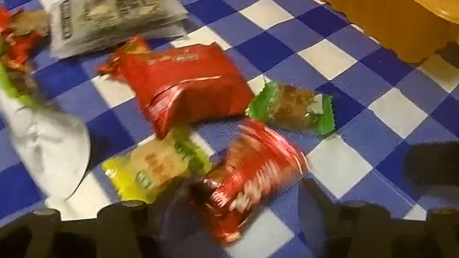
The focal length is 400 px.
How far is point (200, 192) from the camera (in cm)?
16.2
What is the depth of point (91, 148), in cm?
18.8
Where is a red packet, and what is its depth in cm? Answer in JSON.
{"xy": [189, 84], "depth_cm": 18.5}
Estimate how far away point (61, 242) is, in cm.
8.2
